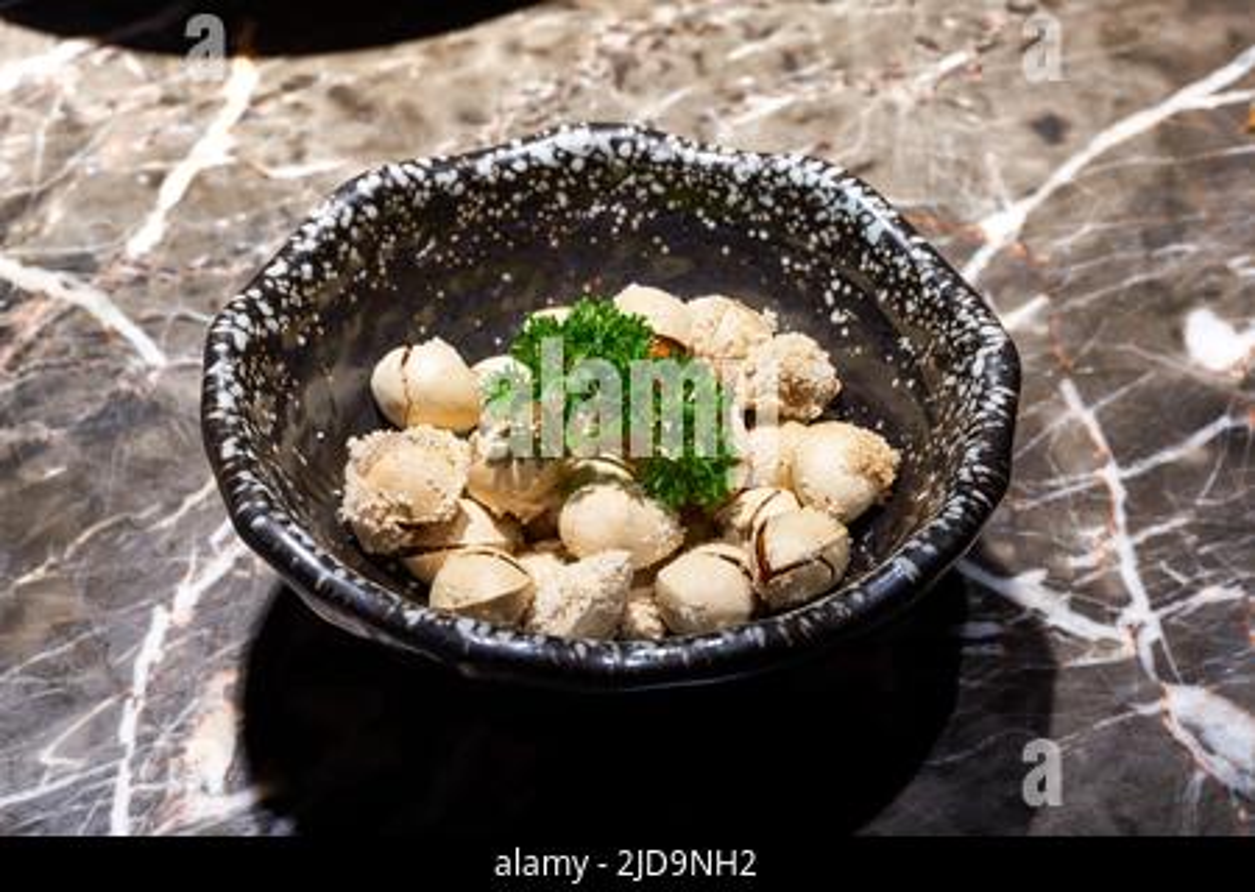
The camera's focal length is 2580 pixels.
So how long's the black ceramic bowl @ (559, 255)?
5.6 inches
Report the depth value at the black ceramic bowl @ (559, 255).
18.8 inches
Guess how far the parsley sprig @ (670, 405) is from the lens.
16.8 inches
